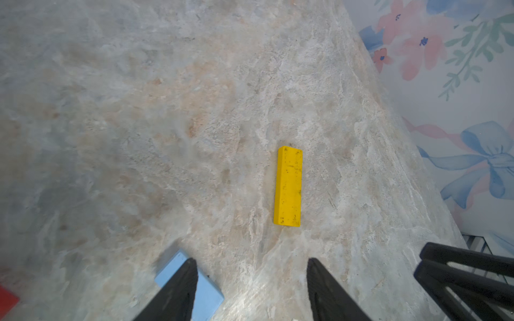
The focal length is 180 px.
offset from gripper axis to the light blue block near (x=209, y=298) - Left 40 mm, then down 90 mm
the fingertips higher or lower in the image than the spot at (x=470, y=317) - Higher
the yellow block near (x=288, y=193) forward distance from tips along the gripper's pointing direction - 117 mm
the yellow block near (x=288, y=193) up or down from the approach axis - Down
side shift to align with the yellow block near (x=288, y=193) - Right 42 mm
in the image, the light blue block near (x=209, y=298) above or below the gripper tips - Below
